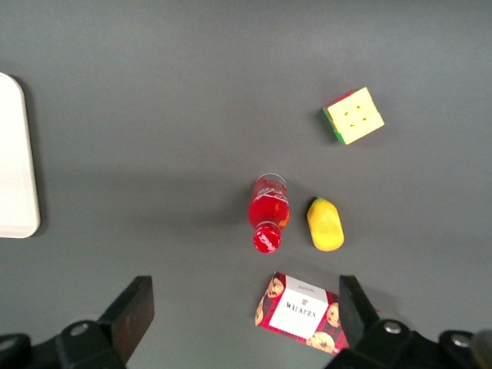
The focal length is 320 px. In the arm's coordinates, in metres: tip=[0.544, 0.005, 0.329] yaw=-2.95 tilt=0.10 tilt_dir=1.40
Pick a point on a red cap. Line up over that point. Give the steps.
Red cap: pixel (267, 237)
Where the gripper would land: (264, 159)
Gap right in the picture ≈ 0.008 m
Gap up in the picture ≈ -0.045 m
Picture right, in the arm's axes = (cos(yaw), sin(yaw)) = (cos(-2.95), sin(-2.95)) = (-0.982, -0.190)
Picture up, in the arm's axes = (-sin(yaw), cos(yaw)) = (0.190, -0.982)
Move = gap right × picture right + gap up × picture up = 0.008 × (-0.982, -0.190) + (-0.045) × (0.190, -0.982) = (-0.016, 0.043) m
Goal = tip + move = (0.544, 0.005) + (-0.016, 0.043) = (0.528, 0.048) m
Distance to move = √((-0.016)² + 0.043²) = 0.046 m
Lined up before the move (within 0.02 m)? 0.046 ≥ 0.02, so no
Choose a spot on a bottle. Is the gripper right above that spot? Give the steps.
Bottle: pixel (268, 213)
Where the gripper would land: (264, 159)
Gap right in the picture ≈ 0.008 m
Gap up in the picture ≈ -0.036 m
Picture right, in the arm's axes = (cos(yaw), sin(yaw)) = (cos(-2.95), sin(-2.95)) = (-0.982, -0.190)
Picture up, in the arm's axes = (-sin(yaw), cos(yaw)) = (0.190, -0.982)
Move = gap right × picture right + gap up × picture up = 0.008 × (-0.982, -0.190) + (-0.036) × (0.190, -0.982) = (-0.015, 0.034) m
Goal = tip + move = (0.544, 0.005) + (-0.015, 0.034) = (0.529, 0.039) m
Distance to move = √((-0.015)² + 0.034²) = 0.037 m
Lined up (within 0.02 m)? 0.037 ≥ 0.02, so no
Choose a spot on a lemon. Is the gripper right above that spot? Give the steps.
Lemon: pixel (322, 213)
Where the gripper would land: (264, 159)
Gap right in the picture ≈ 0.085 m
Gap up in the picture ≈ -0.076 m
Picture right, in the arm's axes = (cos(yaw), sin(yaw)) = (cos(-2.95), sin(-2.95)) = (-0.982, -0.190)
Picture up, in the arm's axes = (-sin(yaw), cos(yaw)) = (0.190, -0.982)
Move = gap right × picture right + gap up × picture up = 0.085 × (-0.982, -0.190) + (-0.076) × (0.190, -0.982) = (-0.098, 0.058) m
Goal = tip + move = (0.544, 0.005) + (-0.098, 0.058) = (0.446, 0.063) m
Distance to move = √((-0.098)² + 0.058²) = 0.114 m
Lined up (within 0.02 m)? 0.114 ≥ 0.02, so no
